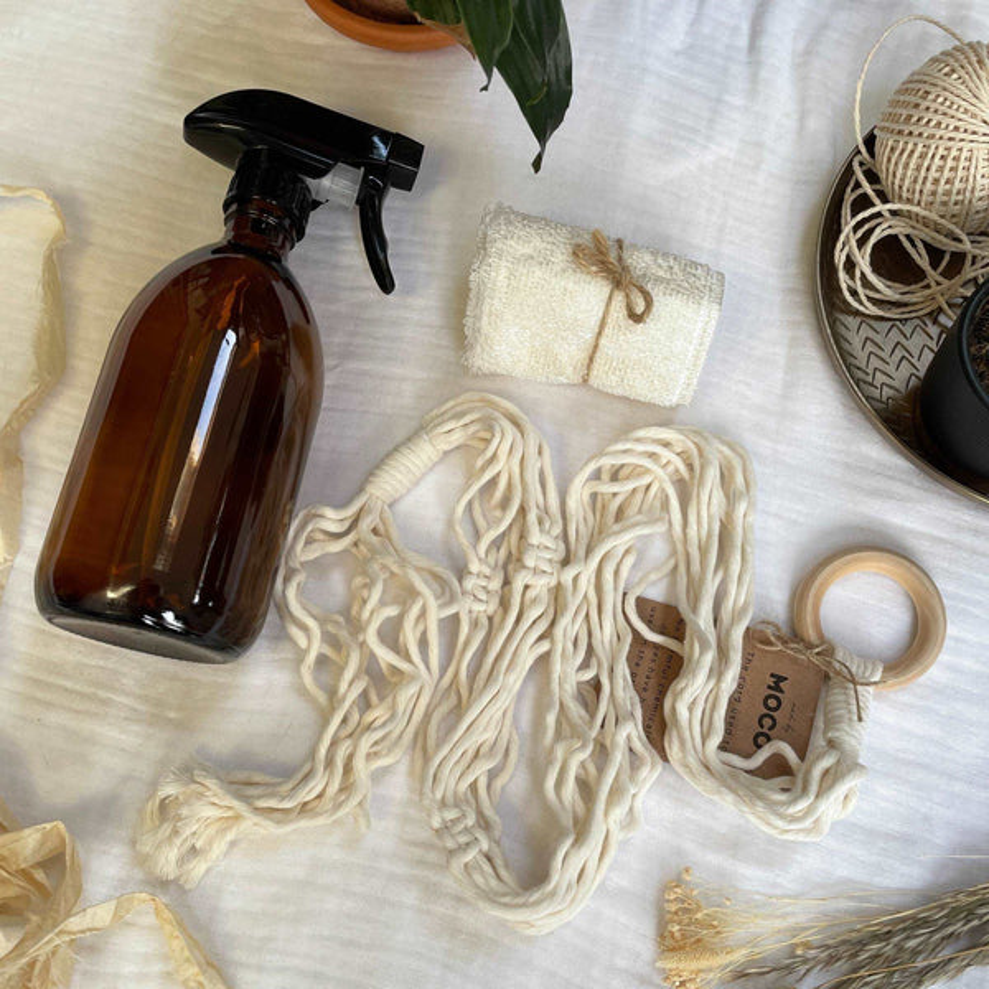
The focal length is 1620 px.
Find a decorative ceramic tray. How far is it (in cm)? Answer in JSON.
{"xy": [882, 355], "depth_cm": 62.7}
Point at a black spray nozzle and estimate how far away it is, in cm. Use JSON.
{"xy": [309, 157], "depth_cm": 58.1}
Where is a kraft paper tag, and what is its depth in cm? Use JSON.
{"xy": [752, 699], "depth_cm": 60.6}
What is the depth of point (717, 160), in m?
0.658
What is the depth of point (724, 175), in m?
0.657
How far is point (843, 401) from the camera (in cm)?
63.3
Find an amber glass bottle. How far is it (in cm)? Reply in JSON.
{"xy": [213, 396], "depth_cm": 56.3}
